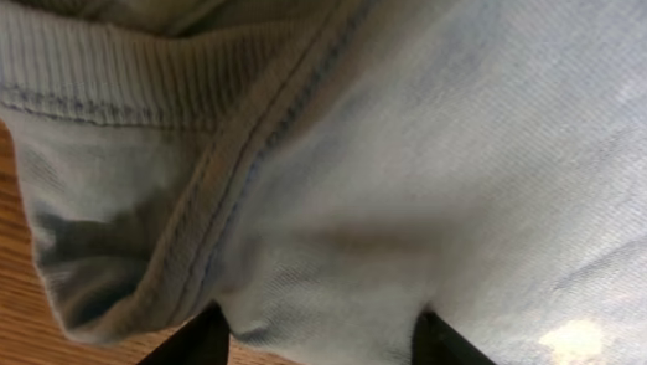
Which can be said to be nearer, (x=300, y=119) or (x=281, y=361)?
(x=300, y=119)

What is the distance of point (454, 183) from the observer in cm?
7.5

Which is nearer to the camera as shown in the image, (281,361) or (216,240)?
(216,240)

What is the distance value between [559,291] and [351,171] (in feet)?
0.17

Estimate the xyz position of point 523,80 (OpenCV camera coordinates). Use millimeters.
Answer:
(33, -17, 66)

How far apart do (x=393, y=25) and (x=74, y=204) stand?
0.222 ft

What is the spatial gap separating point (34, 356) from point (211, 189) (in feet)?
0.25

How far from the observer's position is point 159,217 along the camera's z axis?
80 millimetres

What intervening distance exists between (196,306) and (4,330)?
0.05 metres

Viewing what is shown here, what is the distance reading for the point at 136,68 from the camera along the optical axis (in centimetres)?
6.7

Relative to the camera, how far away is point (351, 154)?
7.3 cm

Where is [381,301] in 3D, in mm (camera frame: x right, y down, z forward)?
(13, 26, 88)

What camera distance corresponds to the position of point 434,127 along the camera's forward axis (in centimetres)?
7.0

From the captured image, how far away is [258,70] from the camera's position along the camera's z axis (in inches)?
2.65

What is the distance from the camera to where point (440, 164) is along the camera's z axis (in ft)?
0.24

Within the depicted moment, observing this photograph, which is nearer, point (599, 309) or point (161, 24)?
point (161, 24)

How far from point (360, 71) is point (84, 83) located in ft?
0.15

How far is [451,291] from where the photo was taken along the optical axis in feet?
0.29

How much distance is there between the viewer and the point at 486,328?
9.1cm

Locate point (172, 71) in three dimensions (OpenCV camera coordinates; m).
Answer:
(-0.025, -0.019, 0.067)

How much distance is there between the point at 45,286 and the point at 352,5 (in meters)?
0.09
